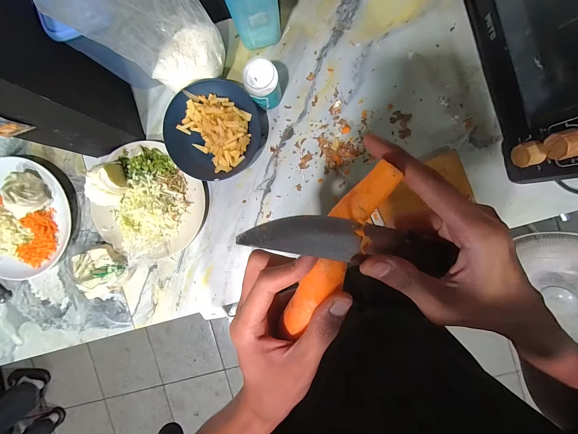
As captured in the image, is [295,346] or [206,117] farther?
[206,117]

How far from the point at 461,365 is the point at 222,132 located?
1.721ft

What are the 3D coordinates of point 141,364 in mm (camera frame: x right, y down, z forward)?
(-939, 938, 1573)

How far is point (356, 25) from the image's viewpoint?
513mm

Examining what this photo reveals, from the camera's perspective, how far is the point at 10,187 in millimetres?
501

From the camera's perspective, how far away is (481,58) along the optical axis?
484 millimetres

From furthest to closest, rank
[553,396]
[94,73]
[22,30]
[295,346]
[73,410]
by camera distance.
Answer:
[73,410]
[94,73]
[22,30]
[553,396]
[295,346]

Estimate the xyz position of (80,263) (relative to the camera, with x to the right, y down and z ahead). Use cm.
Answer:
(-44.8, 9.9, 53.0)

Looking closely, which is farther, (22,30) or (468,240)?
(22,30)

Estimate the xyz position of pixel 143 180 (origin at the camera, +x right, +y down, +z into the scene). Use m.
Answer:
(-0.307, -0.076, 0.520)

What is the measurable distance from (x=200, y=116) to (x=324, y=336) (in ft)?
1.586

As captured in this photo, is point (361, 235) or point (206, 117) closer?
point (361, 235)

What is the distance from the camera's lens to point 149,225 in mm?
514

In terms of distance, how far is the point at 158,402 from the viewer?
63.06 inches

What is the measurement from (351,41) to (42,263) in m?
0.836

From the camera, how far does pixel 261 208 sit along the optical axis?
0.542 m

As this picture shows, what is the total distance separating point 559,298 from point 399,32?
4.003 feet

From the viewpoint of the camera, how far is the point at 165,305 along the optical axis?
56.3 centimetres

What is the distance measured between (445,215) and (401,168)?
0.122 ft

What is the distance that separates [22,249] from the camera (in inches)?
22.05

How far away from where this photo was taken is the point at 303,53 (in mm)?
521

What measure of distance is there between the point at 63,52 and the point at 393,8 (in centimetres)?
60.2

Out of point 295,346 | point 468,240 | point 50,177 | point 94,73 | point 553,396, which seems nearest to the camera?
point 468,240
